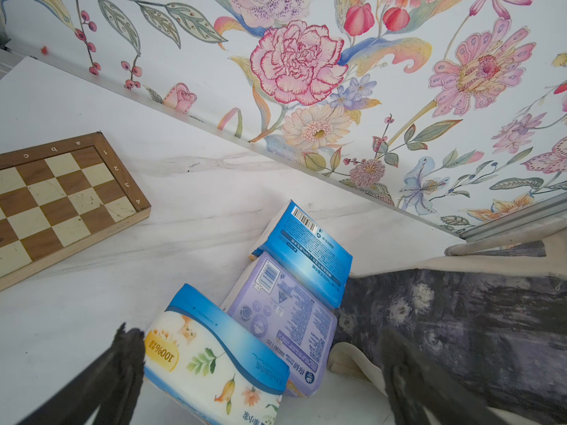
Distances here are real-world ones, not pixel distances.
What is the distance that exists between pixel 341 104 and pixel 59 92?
18.00 inches

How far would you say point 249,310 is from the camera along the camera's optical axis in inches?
10.66

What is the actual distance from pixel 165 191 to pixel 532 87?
0.64 meters

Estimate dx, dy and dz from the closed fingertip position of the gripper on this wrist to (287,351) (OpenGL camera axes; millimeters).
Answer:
(12, -98, -180)

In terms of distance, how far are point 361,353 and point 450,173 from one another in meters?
0.50

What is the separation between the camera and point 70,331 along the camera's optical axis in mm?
223

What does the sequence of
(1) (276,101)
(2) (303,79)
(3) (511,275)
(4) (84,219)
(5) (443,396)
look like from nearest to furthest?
(5) (443,396), (4) (84,219), (3) (511,275), (2) (303,79), (1) (276,101)

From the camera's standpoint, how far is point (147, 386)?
238 millimetres

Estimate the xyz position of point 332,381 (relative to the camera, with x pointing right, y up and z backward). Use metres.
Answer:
(0.067, -0.225, -0.352)

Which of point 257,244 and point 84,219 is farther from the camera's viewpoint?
point 257,244

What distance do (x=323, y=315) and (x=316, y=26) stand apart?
0.39m

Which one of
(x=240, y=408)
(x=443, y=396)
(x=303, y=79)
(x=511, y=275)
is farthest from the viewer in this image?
(x=303, y=79)

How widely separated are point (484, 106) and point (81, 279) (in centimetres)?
68.7

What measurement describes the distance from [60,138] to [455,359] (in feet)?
1.74

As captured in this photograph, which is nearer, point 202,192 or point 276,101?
point 202,192

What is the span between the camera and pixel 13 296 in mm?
210

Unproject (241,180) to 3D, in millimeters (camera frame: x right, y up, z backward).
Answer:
(-77, 55, -425)

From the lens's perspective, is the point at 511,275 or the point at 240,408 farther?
the point at 511,275

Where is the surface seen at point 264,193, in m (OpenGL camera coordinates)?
(-0.037, 0.034, -0.441)

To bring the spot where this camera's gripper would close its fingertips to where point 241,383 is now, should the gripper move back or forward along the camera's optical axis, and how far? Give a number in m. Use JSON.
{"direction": "forward", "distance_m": 0.111}

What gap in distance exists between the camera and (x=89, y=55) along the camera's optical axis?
1.169 ft

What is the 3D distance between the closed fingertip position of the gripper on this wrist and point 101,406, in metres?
0.06

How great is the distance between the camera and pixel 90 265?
0.25 m

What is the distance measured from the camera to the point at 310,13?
0.34 m

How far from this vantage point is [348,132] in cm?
51.3

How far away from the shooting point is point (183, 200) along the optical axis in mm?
348

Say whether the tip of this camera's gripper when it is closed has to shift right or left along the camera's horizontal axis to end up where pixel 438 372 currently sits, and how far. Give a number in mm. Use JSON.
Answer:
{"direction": "right", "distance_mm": 54}
